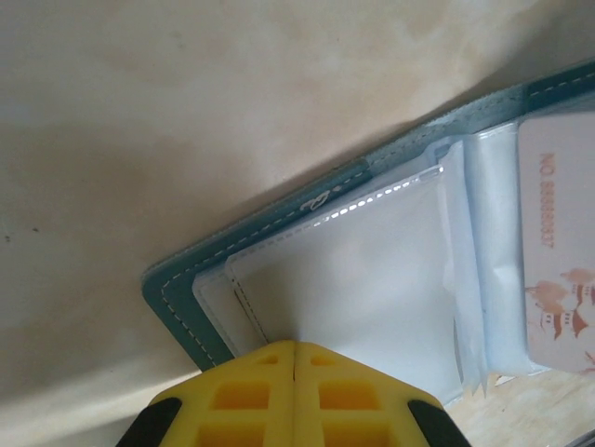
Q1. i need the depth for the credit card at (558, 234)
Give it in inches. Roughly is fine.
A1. 3 inches.

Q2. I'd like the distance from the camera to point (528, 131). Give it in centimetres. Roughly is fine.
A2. 8 centimetres.

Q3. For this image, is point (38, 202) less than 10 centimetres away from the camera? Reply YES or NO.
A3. YES.

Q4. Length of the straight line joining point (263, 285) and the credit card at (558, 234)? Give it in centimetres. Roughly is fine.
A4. 7 centimetres.

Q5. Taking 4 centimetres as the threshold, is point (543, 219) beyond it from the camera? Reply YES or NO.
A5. YES.

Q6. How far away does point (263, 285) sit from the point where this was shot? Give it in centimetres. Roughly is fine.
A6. 9 centimetres.

